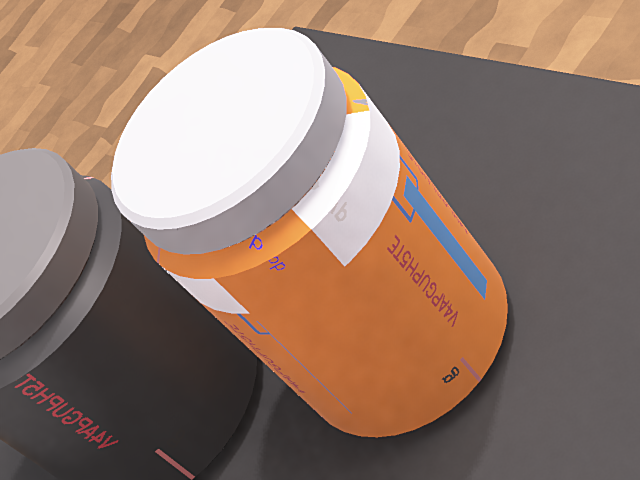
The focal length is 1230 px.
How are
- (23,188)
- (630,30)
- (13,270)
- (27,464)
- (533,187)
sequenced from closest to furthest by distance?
1. (13,270)
2. (23,188)
3. (533,187)
4. (27,464)
5. (630,30)

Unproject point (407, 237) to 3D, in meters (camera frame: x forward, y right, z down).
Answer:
(0.324, 0.023, -0.001)

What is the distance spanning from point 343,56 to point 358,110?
18.5cm

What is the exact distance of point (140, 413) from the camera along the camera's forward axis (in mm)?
372

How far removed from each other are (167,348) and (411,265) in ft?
0.289

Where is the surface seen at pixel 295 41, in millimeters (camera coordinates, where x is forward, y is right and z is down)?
(316, -6, -51)

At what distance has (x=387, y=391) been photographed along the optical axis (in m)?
0.346

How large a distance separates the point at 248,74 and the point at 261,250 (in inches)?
1.89

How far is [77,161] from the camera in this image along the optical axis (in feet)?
7.704

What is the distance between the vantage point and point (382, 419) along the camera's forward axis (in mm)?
357

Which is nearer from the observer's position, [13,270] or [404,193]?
[404,193]

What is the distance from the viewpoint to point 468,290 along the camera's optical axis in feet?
1.142

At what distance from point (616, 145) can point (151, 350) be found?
160mm

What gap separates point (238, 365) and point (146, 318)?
0.046m

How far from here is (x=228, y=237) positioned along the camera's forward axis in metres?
0.300

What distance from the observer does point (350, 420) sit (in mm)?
362

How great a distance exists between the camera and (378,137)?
1.037 ft

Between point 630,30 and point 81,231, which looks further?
point 630,30

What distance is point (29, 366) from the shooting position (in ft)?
1.138

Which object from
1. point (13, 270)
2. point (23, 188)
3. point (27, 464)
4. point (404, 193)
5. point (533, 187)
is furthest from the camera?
point (27, 464)

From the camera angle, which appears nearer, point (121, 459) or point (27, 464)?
point (121, 459)

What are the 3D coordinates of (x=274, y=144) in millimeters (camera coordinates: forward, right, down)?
(295, -11, -23)

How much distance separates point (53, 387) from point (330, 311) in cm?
8.9
